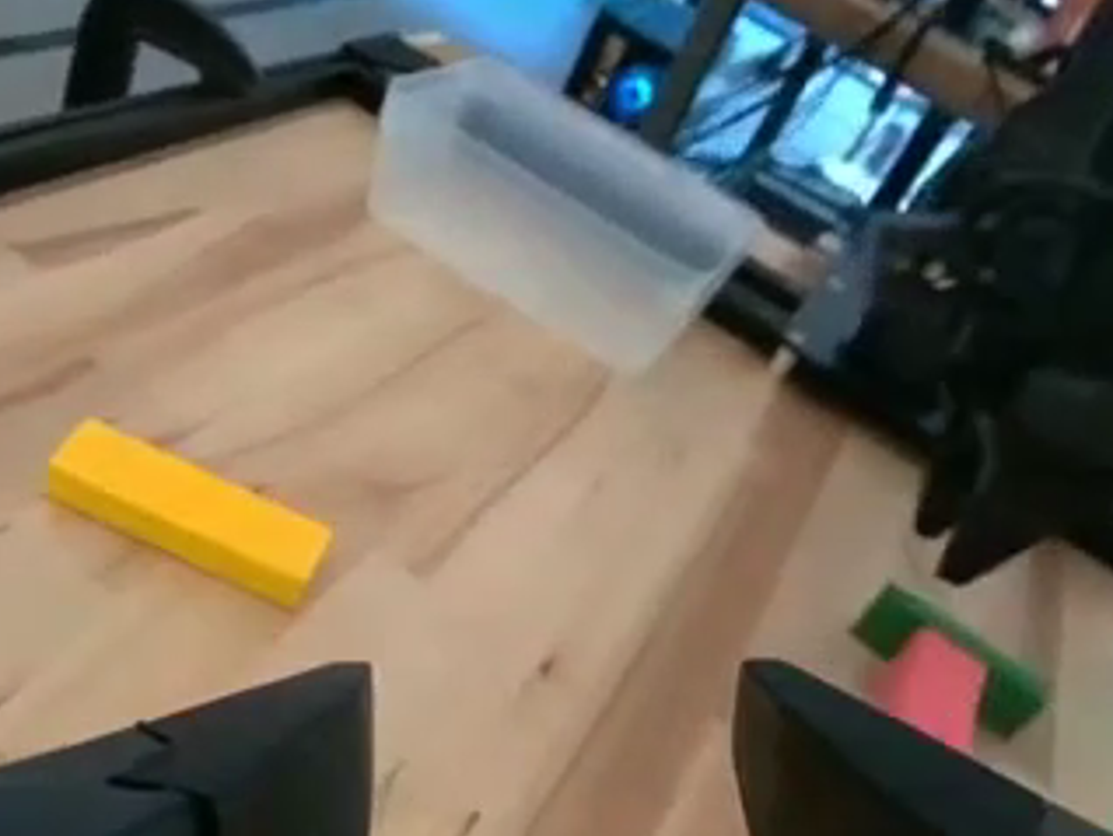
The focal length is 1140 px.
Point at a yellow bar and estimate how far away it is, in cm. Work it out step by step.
Location: (190, 508)
Edges: (57, 451), (320, 573)
Apparent size = √((320 − 57)² + (573 − 451)²) = 290 px
Physical size ≈ 9.2 cm
Distance = focal length × physical size / apparent size = 1140 × 9.2 / 290 = 36.2 cm
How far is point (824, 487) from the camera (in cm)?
55.5
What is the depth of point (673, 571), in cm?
45.9
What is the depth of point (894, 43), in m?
1.652
